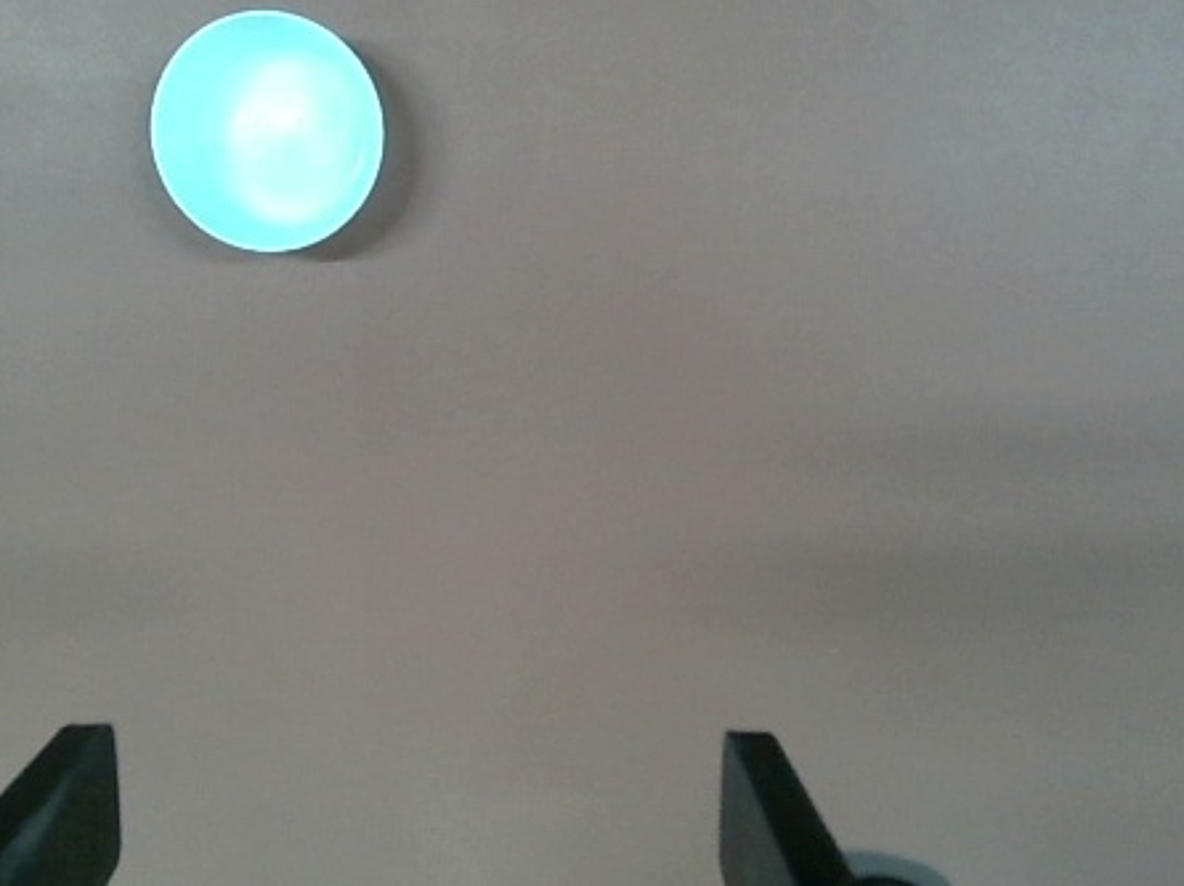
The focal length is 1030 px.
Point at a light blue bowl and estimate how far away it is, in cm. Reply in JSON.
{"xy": [264, 118], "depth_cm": 55.1}
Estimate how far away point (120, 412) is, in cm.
59.2
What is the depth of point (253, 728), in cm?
62.2
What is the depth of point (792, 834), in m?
0.12
